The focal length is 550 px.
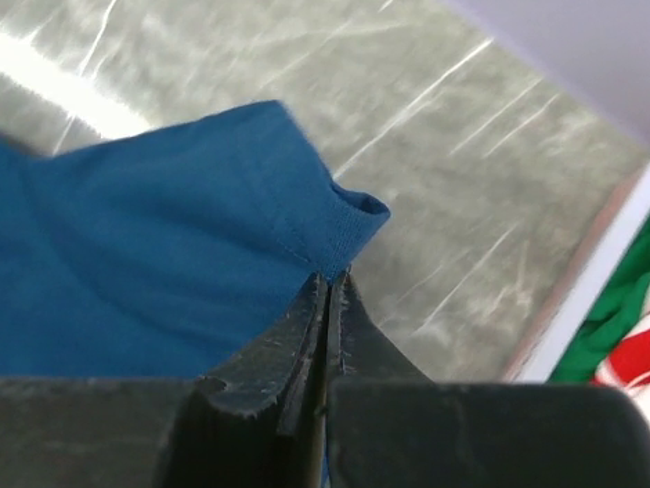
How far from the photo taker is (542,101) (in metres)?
0.379

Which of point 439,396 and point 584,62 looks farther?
point 584,62

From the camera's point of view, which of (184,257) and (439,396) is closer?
(439,396)

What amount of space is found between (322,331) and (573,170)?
33.5 cm

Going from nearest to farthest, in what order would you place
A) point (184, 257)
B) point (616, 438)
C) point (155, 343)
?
point (616, 438) < point (184, 257) < point (155, 343)

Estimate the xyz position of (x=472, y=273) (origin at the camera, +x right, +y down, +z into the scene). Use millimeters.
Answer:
(103, 20, 377)

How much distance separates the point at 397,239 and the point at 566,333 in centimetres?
13.2

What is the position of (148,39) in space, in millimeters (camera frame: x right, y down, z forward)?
(-116, -135, 356)

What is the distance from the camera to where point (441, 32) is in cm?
37.2

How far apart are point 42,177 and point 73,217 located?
0.120 feet

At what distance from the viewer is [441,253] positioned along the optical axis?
0.375 metres

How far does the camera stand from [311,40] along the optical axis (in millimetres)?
365

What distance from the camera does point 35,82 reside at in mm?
351

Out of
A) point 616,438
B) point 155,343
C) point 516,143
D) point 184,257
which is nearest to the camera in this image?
point 616,438

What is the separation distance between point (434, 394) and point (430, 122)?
0.358m

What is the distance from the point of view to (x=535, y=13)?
32.8cm

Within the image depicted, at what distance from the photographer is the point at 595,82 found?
359 millimetres

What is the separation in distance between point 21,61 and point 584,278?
1.192 feet

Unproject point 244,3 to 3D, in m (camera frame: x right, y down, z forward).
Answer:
(-0.054, -0.162, 0.361)

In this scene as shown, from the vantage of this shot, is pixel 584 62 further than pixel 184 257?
Yes

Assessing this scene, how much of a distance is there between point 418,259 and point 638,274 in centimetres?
13.6

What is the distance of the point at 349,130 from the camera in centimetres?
36.8

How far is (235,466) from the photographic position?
5.0 centimetres
